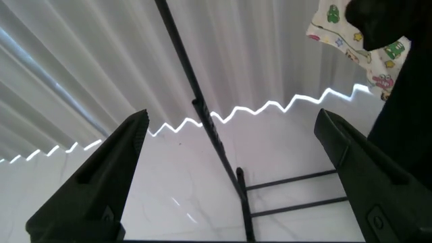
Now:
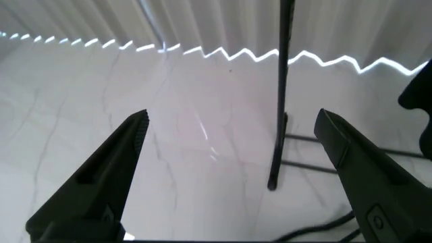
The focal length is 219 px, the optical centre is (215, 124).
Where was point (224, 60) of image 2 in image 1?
[171, 134]
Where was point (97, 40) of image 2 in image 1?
[39, 151]
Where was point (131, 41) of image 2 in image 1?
[77, 143]
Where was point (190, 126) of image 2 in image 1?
[157, 210]
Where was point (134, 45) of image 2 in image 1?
[80, 146]
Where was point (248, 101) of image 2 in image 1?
[204, 166]
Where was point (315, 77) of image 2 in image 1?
[253, 126]
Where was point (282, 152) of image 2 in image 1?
[249, 205]
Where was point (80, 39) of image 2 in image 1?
[20, 155]
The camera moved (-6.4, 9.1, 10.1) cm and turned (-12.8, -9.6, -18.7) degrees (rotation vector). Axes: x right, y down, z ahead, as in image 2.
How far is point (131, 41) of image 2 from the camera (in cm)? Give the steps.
In image 1: (77, 143)
Lens distortion: small
Corrected for the turn = (77, 143) rotated by (12.8, 9.6, 18.7) degrees = (129, 58)
Shift in y = 58 - 41 = 17 px
Pixels from centre = 58 - 124 = -66 px
Depth = (focal length · move down - pixels from centre · move ahead) / shift = (219 · 9.1 - (-66) · 10.1) / 17 = (1992.9 - (-666.6)) / 17 = 2659.5 / 17 = 156.4 cm
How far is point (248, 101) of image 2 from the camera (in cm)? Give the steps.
In image 1: (204, 166)
Lens distortion: small
Corrected for the turn = (204, 166) rotated by (12.8, 9.6, 18.7) degrees = (235, 118)
Shift in y = 118 - 101 = 17 px
Pixels from centre = 118 - 124 = -6 px
Depth = (focal length · move down - pixels from centre · move ahead) / shift = (219 · 9.1 - (-6) · 10.1) / 17 = (1992.9 - (-60.6)) / 17 = 2053.5 / 17 = 120.8 cm
